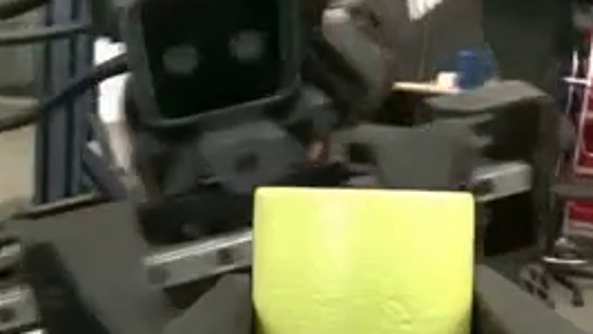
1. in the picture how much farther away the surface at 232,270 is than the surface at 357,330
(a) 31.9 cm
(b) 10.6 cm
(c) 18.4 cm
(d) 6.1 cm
b
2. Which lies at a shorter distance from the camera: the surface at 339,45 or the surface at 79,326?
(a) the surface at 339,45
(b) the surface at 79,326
b
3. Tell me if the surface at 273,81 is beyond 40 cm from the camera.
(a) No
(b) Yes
a
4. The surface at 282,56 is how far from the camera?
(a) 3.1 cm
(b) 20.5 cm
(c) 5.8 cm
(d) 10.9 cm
b
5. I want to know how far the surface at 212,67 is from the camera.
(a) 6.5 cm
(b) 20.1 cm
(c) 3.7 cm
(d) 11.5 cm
b
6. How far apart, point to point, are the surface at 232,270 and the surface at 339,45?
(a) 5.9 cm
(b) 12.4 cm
b
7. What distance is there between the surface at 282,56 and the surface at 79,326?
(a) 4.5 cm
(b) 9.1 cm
b
